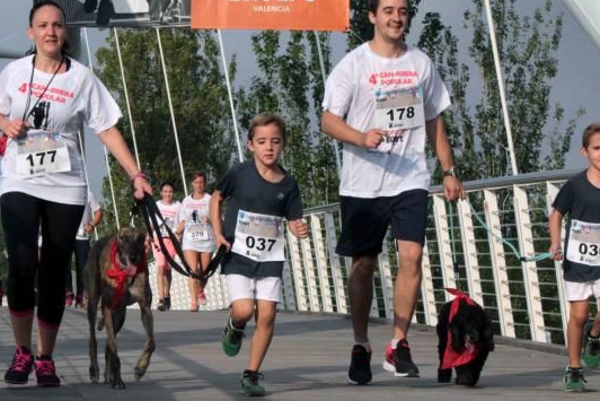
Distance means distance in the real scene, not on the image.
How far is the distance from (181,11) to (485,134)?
5.84 meters

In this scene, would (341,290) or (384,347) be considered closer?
(384,347)

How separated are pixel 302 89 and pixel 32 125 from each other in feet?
71.0

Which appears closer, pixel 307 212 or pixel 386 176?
pixel 386 176

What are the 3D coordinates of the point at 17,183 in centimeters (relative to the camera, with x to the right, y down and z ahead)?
(-123, -7, 759)

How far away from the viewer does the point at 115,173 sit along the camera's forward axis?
47341 millimetres

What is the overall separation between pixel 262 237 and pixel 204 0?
11076 millimetres

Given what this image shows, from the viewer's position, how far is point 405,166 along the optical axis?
848 centimetres

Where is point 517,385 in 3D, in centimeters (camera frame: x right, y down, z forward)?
(105, 89, 853)

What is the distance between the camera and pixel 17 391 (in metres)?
7.45

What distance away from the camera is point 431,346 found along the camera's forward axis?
449 inches

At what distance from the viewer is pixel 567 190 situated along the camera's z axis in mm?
8305

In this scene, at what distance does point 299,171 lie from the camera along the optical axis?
1051 inches

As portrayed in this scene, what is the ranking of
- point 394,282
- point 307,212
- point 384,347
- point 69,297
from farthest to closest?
point 69,297, point 307,212, point 394,282, point 384,347

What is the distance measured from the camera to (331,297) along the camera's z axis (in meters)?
19.3

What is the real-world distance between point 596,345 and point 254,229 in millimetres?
1905

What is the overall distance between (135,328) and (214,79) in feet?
114

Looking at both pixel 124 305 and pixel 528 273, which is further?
pixel 528 273

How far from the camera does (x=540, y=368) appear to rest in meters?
9.74

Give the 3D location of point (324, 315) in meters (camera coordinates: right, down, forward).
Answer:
(0.24, 1.13, 17.23)

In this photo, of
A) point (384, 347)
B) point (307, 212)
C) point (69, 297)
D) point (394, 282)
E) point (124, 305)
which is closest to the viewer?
point (124, 305)

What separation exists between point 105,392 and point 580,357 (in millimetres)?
2377

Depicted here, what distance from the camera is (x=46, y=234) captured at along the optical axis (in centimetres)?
769
